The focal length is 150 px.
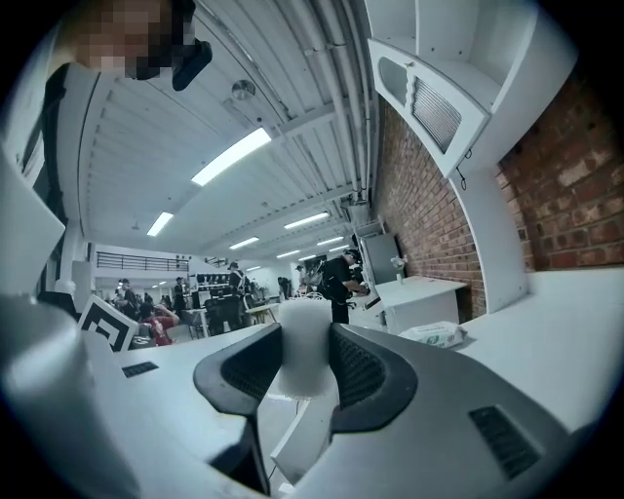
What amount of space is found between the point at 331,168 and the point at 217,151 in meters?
1.879

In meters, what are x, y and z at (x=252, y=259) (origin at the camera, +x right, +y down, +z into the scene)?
(-1.800, 0.279, 4.290)

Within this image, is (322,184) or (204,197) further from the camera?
(322,184)

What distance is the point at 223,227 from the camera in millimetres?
3534

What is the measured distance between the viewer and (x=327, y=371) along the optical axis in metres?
0.089

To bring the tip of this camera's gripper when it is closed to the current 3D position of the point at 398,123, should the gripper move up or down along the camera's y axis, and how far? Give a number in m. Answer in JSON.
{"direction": "up", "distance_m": 1.179}

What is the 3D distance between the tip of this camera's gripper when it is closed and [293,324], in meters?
0.020

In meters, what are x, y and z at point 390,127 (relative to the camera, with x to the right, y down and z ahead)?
(0.795, -1.244, 1.125)

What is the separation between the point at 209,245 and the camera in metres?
4.036

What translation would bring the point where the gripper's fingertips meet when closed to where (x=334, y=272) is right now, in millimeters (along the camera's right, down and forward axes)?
(291, 214, 1664)

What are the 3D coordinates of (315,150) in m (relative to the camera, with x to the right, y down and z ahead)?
(0.060, -1.537, 2.015)

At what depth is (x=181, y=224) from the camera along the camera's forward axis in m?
2.790

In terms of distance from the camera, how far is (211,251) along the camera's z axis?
162.94 inches

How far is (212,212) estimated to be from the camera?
9.214 feet

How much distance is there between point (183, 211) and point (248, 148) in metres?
2.110

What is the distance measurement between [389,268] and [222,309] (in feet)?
8.590

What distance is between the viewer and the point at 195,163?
158.9cm

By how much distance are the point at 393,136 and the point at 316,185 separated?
6.149 ft

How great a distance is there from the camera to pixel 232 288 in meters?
2.039

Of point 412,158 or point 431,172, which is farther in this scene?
point 412,158

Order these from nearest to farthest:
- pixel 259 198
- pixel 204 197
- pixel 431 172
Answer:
pixel 431 172, pixel 204 197, pixel 259 198

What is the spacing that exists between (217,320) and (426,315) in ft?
8.058

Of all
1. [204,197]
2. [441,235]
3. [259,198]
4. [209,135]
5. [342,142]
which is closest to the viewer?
[441,235]

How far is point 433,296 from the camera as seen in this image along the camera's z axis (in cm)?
78.1

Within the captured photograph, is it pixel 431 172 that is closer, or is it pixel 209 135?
pixel 431 172

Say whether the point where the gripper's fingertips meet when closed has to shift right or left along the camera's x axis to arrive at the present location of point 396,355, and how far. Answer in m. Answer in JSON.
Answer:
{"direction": "right", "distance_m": 0.046}

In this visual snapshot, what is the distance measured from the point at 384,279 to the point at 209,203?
136.33 inches
